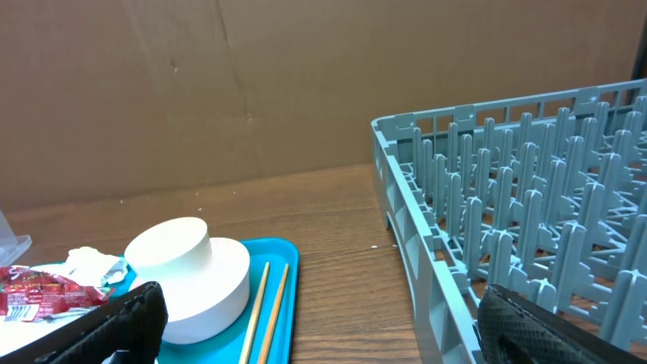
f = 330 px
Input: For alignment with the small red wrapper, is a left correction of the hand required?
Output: yes
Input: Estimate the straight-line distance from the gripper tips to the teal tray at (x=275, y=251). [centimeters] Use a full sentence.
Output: The gap from the gripper tips to the teal tray is around 32.6 cm.
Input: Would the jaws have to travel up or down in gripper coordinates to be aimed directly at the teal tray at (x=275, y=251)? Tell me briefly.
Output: Move the gripper down.
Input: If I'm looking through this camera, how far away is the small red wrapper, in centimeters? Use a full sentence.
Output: The small red wrapper lies at roughly 35.7 cm from the camera.
